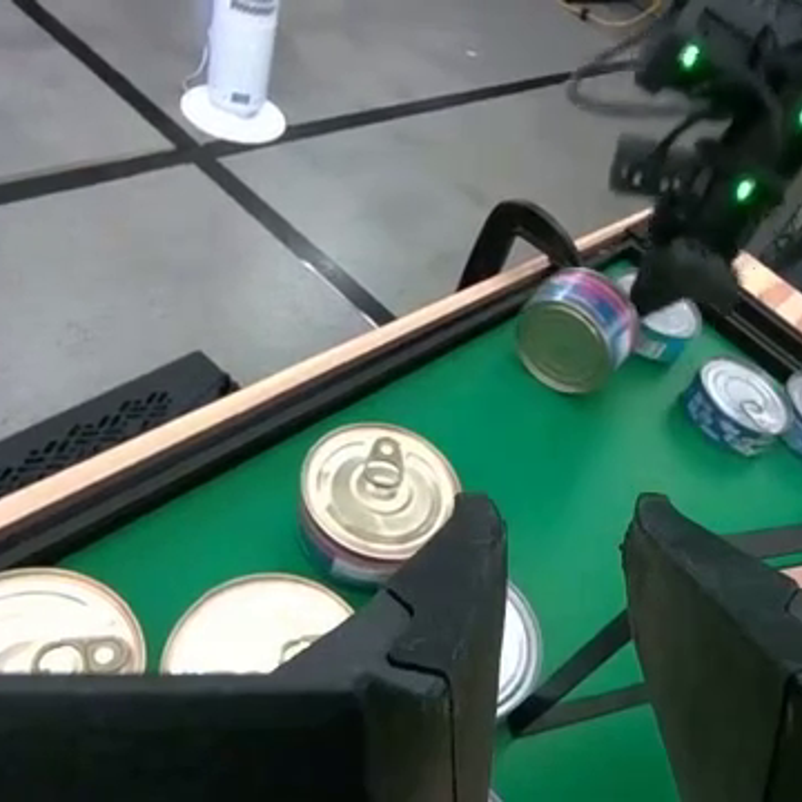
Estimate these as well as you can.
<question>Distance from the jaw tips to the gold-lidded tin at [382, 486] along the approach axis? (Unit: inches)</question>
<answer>About 10.1in.</answer>
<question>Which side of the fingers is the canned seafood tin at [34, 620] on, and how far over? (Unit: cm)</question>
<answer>19.3cm left, more or less.</answer>
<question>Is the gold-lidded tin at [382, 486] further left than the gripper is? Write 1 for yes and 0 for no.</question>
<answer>1</answer>
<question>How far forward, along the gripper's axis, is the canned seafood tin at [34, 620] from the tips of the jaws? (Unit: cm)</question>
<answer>14.0cm forward.</answer>
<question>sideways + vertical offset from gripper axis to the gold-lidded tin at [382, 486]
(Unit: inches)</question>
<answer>Shift 2.8in left and 4.7in down.</answer>
